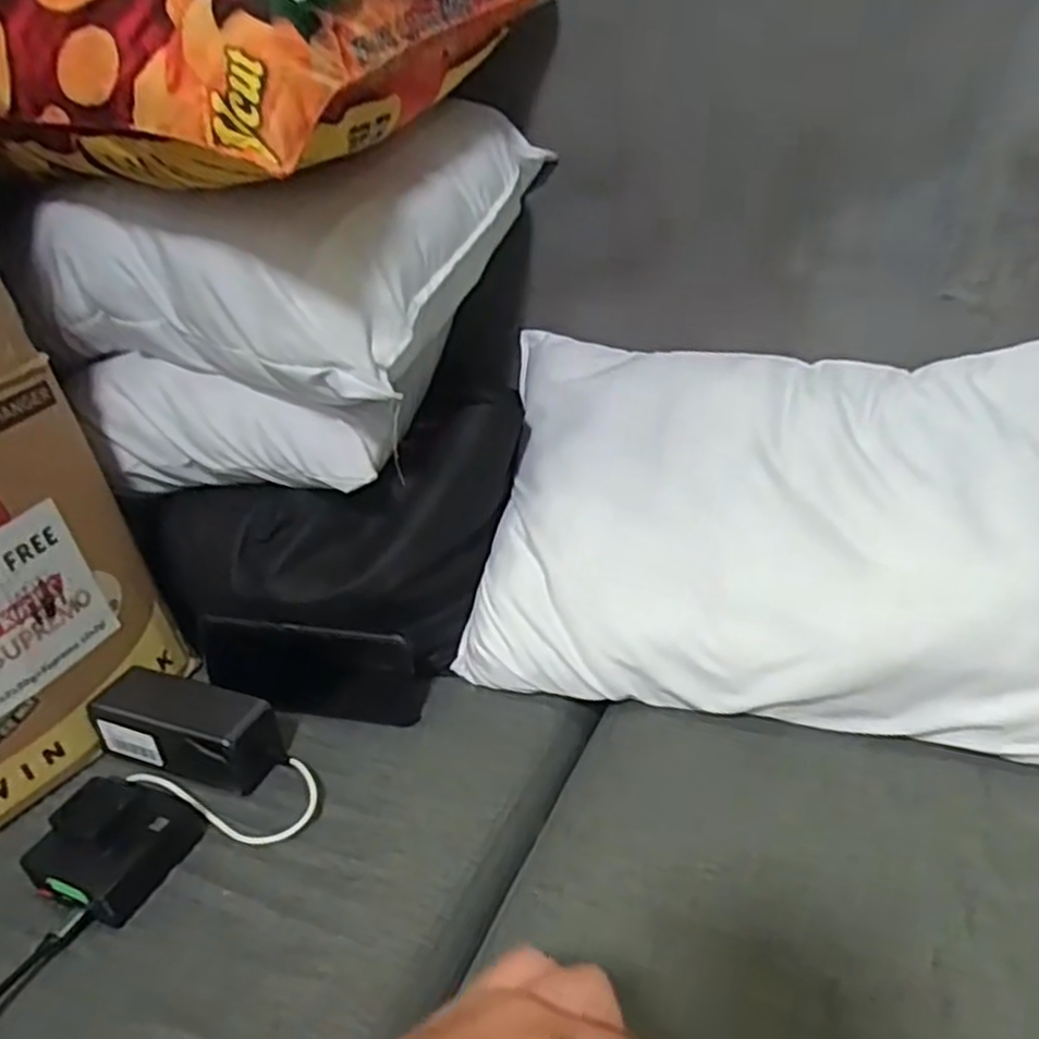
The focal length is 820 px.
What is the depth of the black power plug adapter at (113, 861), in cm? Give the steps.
Edge pixels: (160, 790), (61, 902)
True size ≈ 9.5 cm
Size in the image = √((160 - 61)² + (902 - 790)²) = 149 px
Depth = focal length · true size / size in the image = 820 · 9.5 / 149 = 52.3 cm
